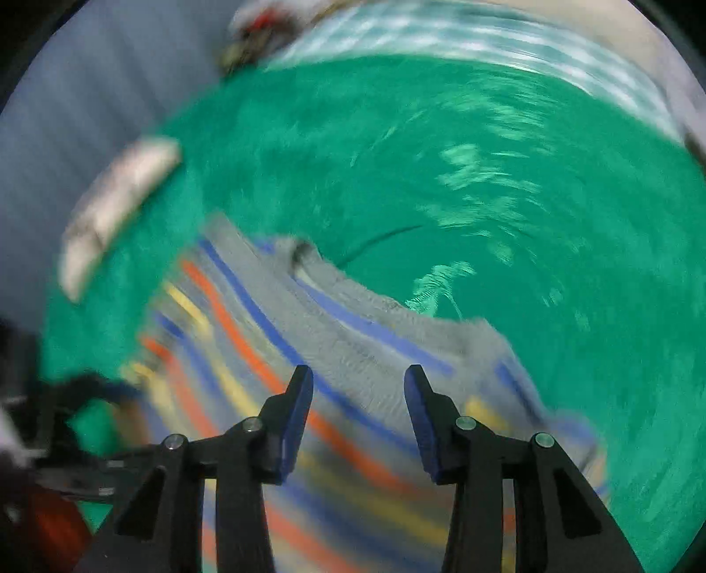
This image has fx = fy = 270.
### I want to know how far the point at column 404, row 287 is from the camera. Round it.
20 centimeters

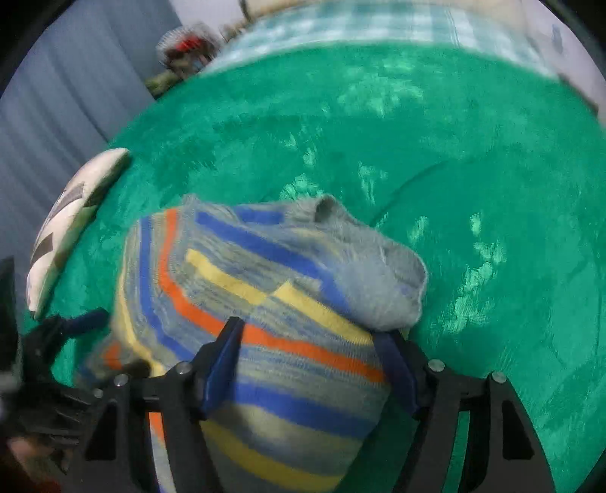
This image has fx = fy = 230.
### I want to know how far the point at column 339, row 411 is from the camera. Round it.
8 centimeters

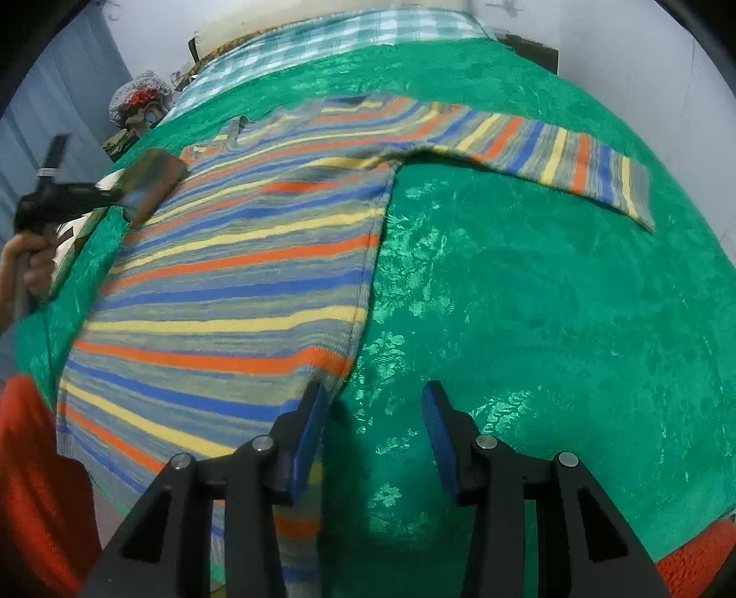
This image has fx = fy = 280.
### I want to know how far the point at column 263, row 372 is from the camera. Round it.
15 centimeters

